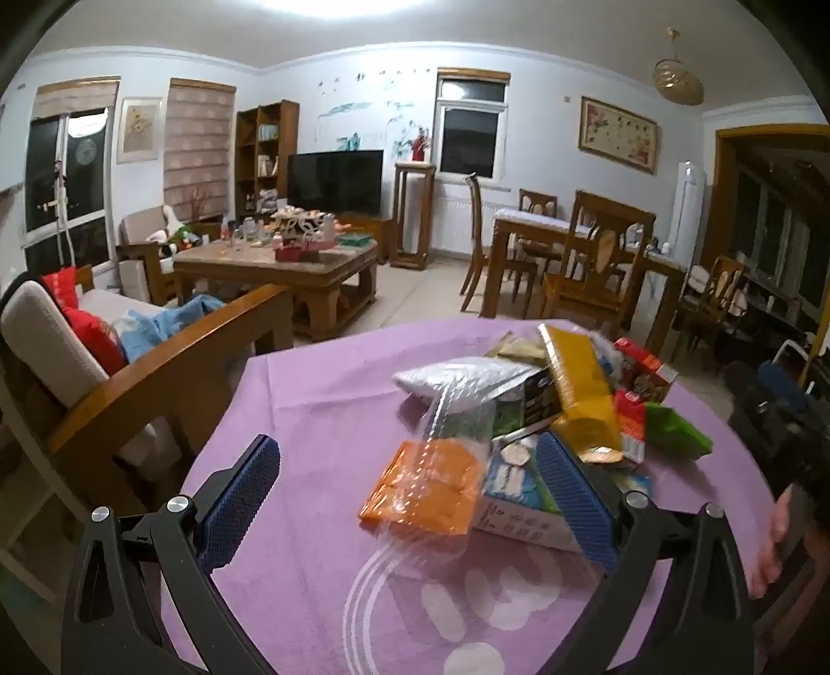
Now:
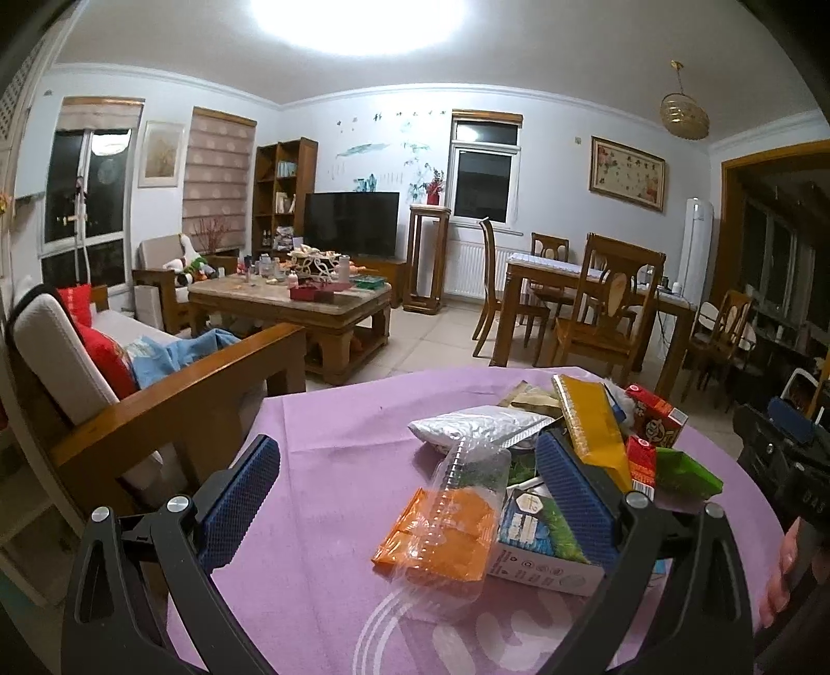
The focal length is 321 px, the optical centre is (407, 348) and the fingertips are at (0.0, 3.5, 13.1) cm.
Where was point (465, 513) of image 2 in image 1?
[449, 464]
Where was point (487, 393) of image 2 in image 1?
[472, 344]
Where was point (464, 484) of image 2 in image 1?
[447, 434]
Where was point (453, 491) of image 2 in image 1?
[436, 442]
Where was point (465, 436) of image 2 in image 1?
[448, 387]
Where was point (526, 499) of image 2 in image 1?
[512, 450]
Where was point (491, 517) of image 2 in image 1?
[476, 468]
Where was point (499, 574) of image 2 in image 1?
[486, 528]
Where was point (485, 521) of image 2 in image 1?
[469, 472]
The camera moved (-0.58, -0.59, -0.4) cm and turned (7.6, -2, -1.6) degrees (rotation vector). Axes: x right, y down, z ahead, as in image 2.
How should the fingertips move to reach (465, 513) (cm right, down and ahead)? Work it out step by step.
In image 1: (449, 464)
Lens distortion: too large to triangulate
Estimated depth ≈ 16.3 cm
Right of the camera ≈ 3.3 cm
Down from the camera ≈ 9.3 cm
Offset = (right, down, depth) - fingertips = (3.3, 9.3, 16.3) - (0.0, 3.5, 13.1) = (3.3, 5.8, 3.2) cm
Would the fingertips close on that exact spot? no
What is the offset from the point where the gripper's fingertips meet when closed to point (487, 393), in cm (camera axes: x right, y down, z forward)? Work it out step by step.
In image 1: (472, 344)
Lens distortion: small
With the camera's turn undone = (472, 344) rotated by (-7.6, 2, 1.6) degrees = (484, 389)
Disparity in y = 389 - 393 = -4 px, too small to triangulate
Estimated depth ≈ 36.5 cm
Right of the camera ≈ 9.3 cm
Down from the camera ≈ 5.2 cm
Offset = (right, down, depth) - fingertips = (9.3, 5.2, 36.5) - (0.0, 3.5, 13.1) = (9.3, 1.7, 23.4) cm
Would the fingertips close on that exact spot? no
